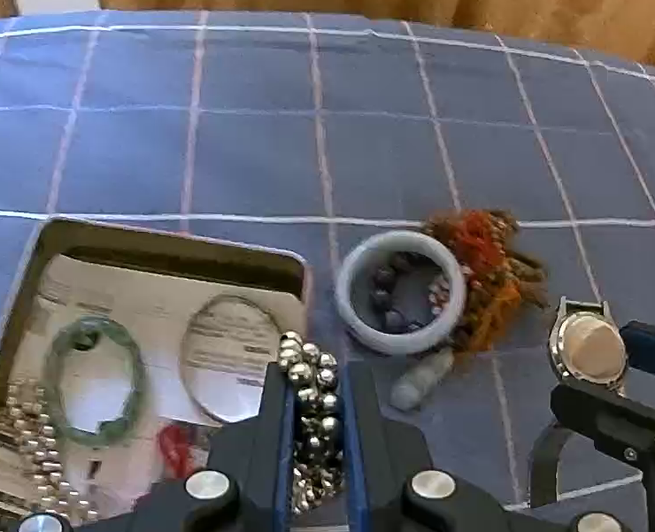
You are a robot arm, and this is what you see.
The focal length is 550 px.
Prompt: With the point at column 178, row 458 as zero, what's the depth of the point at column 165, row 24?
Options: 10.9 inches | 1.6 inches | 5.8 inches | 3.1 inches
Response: 5.8 inches

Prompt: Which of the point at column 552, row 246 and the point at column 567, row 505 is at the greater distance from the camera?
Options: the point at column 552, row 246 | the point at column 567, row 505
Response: the point at column 552, row 246

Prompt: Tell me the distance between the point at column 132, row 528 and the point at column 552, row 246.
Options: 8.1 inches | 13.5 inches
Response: 13.5 inches

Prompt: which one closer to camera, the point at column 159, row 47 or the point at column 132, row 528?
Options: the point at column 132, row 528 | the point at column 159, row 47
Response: the point at column 132, row 528

